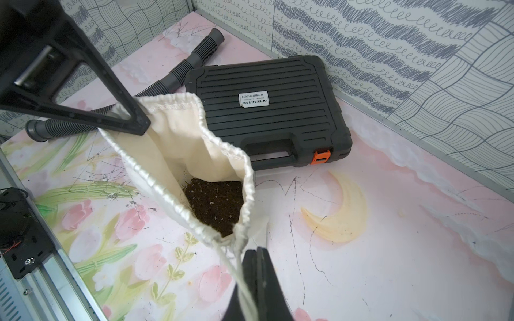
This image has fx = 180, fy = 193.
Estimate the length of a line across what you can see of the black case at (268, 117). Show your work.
True span ~ 26.8 cm
Edges: (262, 61), (274, 167)
Span in the image = sqrt((274 - 262)**2 + (167 - 61)**2) = 107 px
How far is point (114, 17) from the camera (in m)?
0.565
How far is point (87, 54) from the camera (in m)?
0.121
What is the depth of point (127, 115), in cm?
15.4
